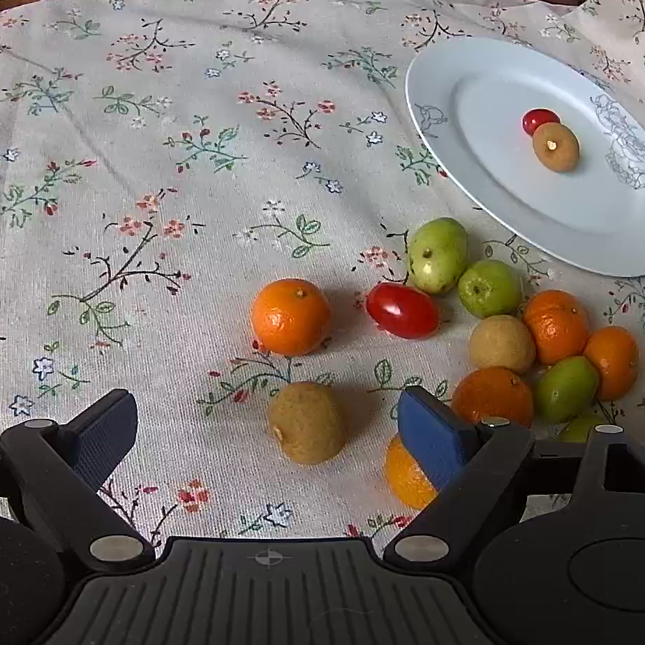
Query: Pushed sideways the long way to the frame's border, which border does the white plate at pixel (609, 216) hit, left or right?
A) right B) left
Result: B
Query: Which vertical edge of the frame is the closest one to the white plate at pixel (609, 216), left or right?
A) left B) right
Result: B
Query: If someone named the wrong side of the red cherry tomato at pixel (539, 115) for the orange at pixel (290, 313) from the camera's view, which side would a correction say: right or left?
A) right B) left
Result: B
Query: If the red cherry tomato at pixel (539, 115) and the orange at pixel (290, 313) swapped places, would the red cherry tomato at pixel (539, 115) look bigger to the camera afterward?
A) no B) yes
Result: B
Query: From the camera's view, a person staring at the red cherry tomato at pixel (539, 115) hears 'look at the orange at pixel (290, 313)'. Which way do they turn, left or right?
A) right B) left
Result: B
